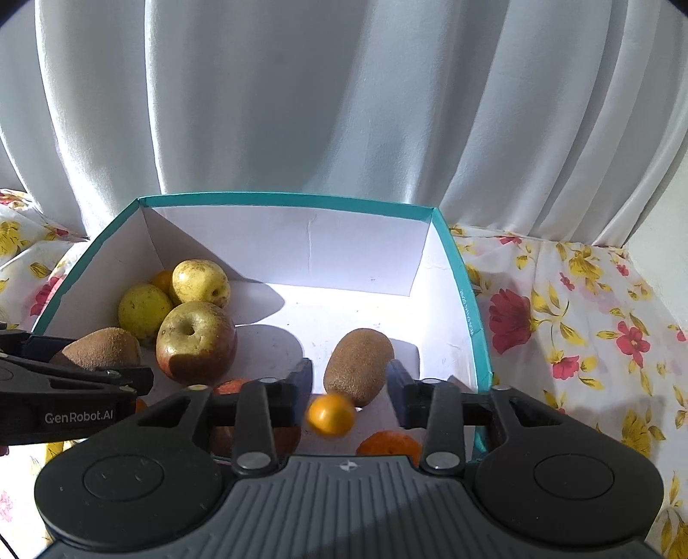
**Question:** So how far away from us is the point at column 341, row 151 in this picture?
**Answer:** Somewhere near 13.1 in.

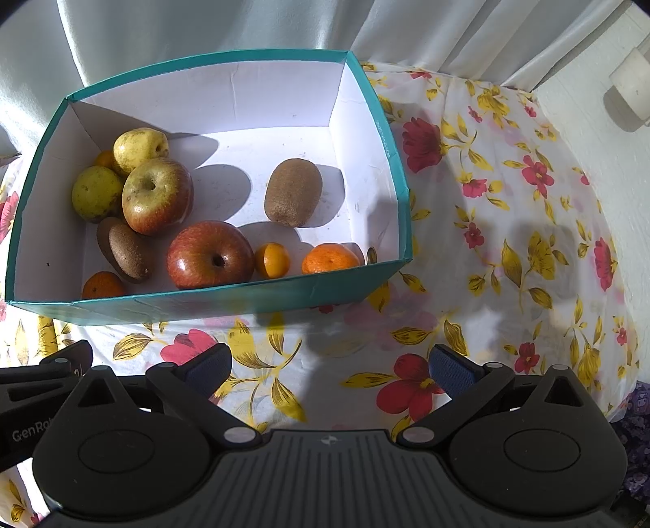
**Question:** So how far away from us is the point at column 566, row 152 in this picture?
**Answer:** Somewhere near 15.3 in.

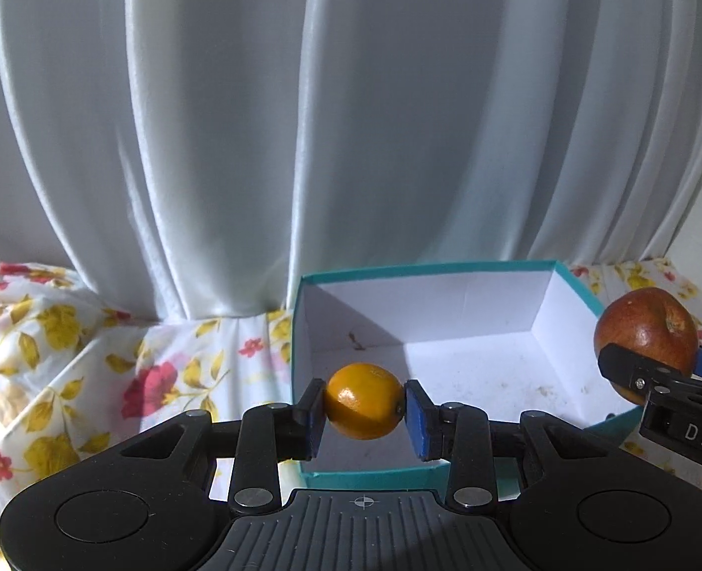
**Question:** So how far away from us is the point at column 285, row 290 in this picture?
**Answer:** Somewhere near 18.3 in.

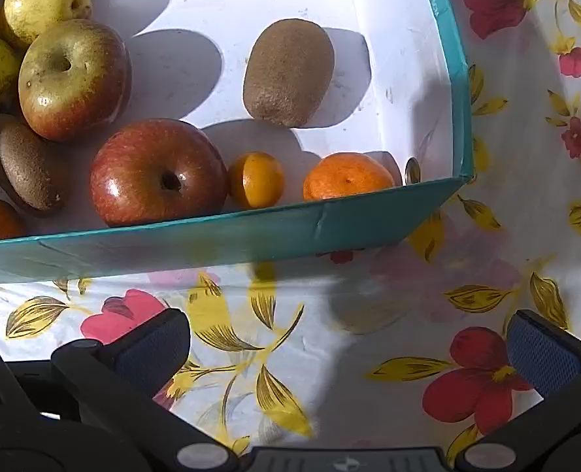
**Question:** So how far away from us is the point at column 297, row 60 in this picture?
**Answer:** Somewhere near 9.9 in.

